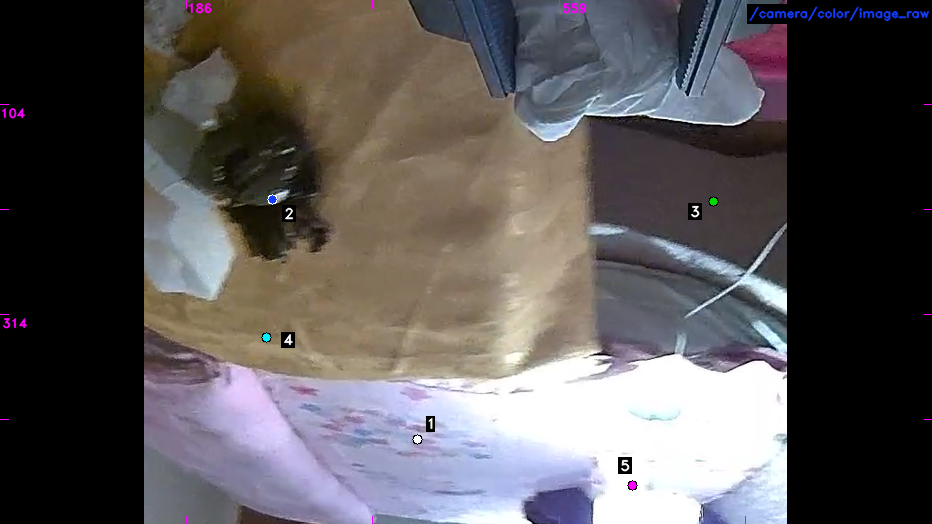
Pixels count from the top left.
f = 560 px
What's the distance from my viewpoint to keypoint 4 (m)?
0.509 metres
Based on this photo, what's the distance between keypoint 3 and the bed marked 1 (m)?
0.809 metres
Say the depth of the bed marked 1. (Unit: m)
1.231 metres
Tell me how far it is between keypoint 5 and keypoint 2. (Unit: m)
1.155 metres
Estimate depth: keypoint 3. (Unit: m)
0.870 metres
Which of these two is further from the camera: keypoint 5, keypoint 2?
keypoint 5
